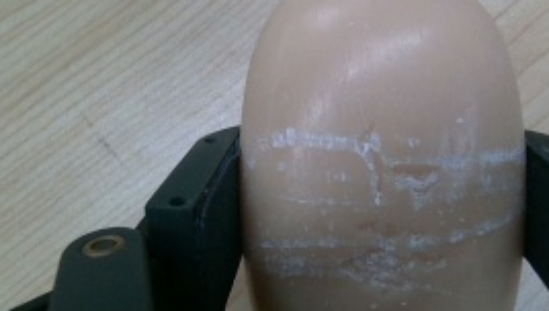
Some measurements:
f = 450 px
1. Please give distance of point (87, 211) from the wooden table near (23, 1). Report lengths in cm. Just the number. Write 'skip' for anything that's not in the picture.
6.7
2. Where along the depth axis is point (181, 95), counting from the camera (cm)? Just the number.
13.8
